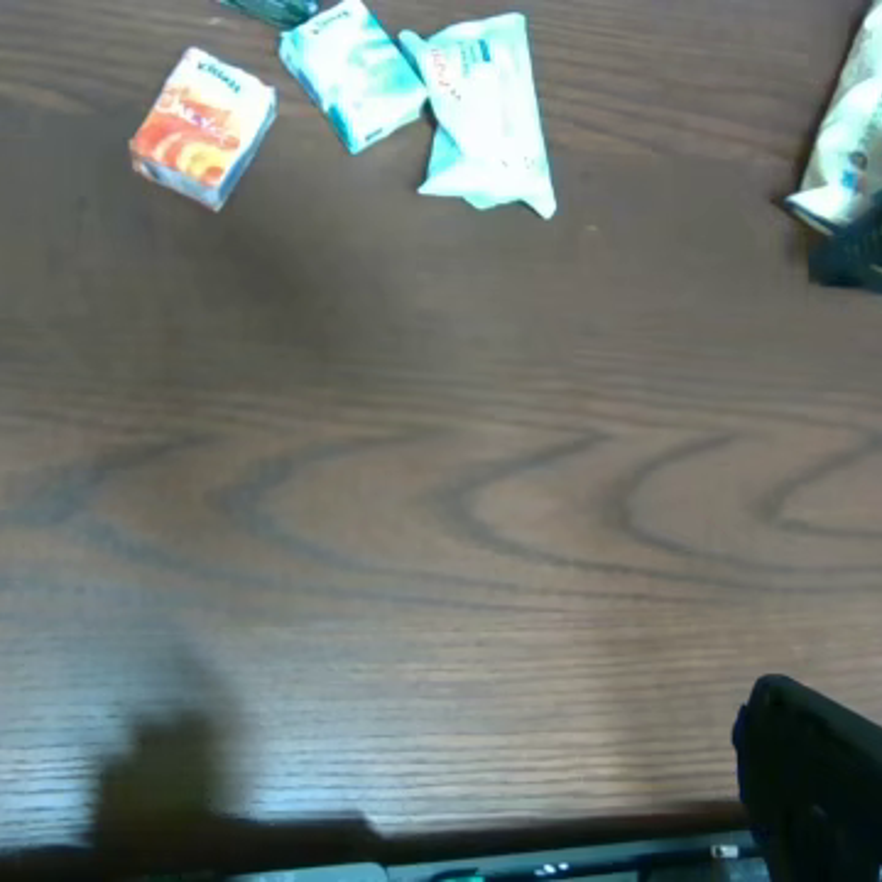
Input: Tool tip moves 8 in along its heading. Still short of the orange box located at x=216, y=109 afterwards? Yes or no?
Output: yes
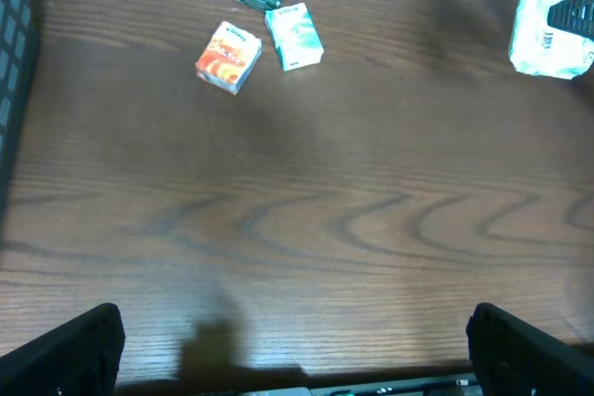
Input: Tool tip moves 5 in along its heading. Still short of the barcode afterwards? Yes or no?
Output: yes
